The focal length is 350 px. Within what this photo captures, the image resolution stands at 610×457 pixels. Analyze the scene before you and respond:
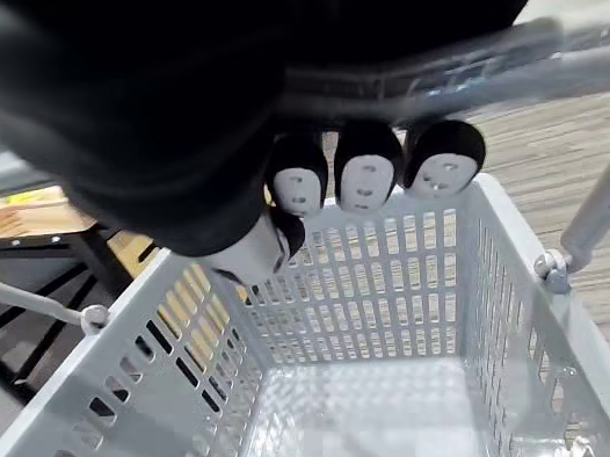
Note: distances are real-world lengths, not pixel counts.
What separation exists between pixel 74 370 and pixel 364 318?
253mm

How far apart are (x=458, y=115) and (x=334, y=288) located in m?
0.28

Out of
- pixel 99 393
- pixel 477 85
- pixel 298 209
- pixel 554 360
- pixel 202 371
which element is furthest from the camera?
pixel 202 371

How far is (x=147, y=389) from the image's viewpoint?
0.25m

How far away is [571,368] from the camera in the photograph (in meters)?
0.13

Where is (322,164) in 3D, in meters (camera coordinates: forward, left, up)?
(0.087, -0.004, 0.016)

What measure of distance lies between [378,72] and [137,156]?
0.150 ft

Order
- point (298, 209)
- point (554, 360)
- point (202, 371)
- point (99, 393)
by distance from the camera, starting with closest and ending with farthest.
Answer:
1. point (298, 209)
2. point (554, 360)
3. point (99, 393)
4. point (202, 371)

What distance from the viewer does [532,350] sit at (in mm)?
166

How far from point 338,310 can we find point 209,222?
0.32m

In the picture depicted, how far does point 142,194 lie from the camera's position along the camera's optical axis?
0.197ft

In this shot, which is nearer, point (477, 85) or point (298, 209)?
point (477, 85)

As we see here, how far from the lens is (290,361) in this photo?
409 mm

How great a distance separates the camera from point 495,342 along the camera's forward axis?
253 millimetres

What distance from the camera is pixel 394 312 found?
350 mm

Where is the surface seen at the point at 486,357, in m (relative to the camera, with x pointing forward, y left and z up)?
(0.293, -0.148, -0.106)

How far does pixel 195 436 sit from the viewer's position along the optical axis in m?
0.29

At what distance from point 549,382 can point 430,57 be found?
0.15 metres

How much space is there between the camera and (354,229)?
0.31m

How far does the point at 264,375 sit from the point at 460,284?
236 mm

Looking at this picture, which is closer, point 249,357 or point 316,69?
point 316,69

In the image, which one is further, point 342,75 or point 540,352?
point 540,352

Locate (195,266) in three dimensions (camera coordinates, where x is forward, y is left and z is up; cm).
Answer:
(31.8, 10.0, -3.4)
